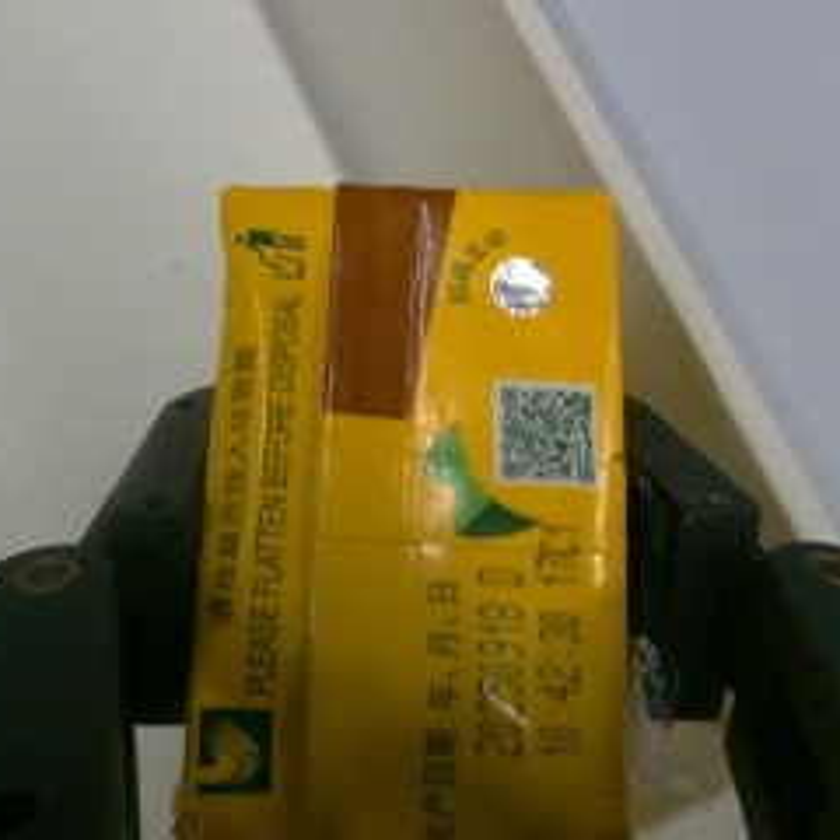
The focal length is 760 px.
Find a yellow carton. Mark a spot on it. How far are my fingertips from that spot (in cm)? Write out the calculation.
Where the fingertips would meet: at (415, 463), depth ≈ 11.2 cm
Yellow carton: at (404, 708), depth ≈ 6.8 cm
Ahead = object depth − fingertip depth = 6.8 − 11.2 = -4.4 cm
Right of the fingertips ≈ -0.4 cm
Down from the fingertips ≈ 1.9 cm
Straight-line distance = √(ahead² + right² + down²) = √((-4.4)² + (-0.4)² + 1.9²) = 4.8 cm
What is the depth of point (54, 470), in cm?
17.7
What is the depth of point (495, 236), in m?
0.077
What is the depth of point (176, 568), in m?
0.072
